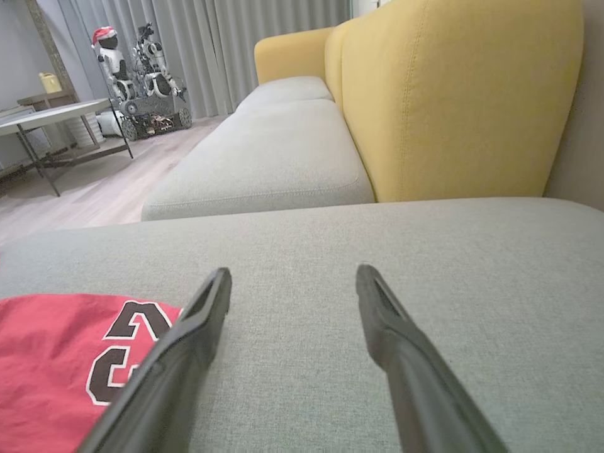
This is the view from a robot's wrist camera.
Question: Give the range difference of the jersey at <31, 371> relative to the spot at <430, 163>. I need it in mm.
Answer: -372 mm.

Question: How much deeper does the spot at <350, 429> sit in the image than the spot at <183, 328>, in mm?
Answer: 131 mm.

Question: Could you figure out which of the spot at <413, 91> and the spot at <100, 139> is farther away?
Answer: The spot at <100, 139>.

